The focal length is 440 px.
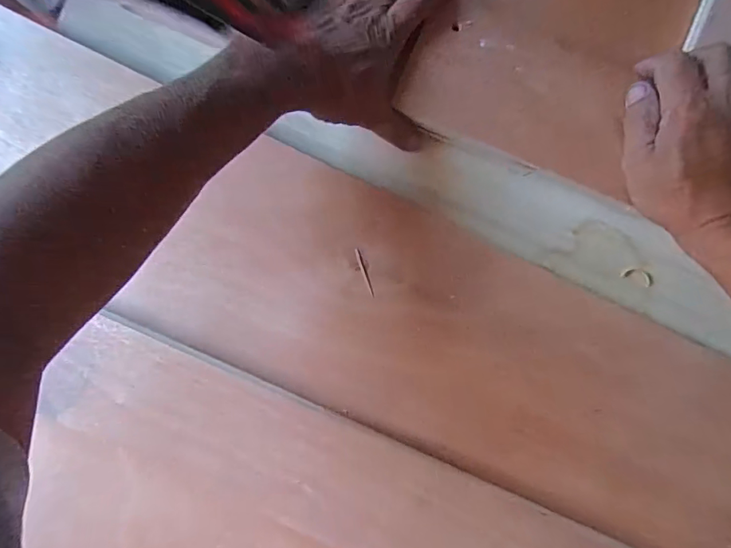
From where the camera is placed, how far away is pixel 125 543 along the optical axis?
1.316ft

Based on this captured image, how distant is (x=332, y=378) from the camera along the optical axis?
15.37 inches

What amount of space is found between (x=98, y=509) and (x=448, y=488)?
1.044 ft

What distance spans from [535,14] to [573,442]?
1.223ft

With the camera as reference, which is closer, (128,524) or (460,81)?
(460,81)

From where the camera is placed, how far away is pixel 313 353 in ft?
1.287

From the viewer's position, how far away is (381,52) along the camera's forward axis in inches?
13.49

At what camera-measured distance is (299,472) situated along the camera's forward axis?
0.376m

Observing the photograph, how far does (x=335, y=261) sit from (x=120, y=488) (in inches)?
11.24

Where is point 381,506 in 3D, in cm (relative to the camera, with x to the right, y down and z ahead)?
(1.4, 20.0, 37.7)

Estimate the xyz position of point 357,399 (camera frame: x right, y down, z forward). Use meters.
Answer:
(-0.007, 0.111, 0.389)

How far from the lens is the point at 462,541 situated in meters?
0.371

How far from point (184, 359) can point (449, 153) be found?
294 mm

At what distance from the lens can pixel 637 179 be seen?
1.126 ft

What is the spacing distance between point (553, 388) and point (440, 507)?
0.143 m

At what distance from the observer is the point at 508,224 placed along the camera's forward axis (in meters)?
0.398

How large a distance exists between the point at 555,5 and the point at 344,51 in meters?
0.191

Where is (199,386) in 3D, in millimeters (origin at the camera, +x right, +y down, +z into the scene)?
(-145, 98, 382)

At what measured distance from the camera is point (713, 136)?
0.316m
